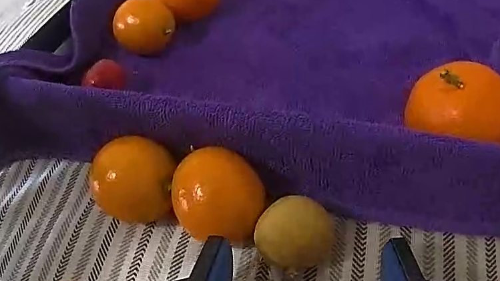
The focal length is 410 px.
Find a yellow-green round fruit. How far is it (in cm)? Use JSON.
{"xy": [296, 229], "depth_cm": 12.4}
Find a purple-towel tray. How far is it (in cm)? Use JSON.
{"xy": [337, 9], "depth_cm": 23.1}
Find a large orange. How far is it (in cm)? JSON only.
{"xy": [463, 99], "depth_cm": 12.8}
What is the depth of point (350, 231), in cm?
14.3
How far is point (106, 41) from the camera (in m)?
0.21
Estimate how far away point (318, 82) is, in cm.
18.9
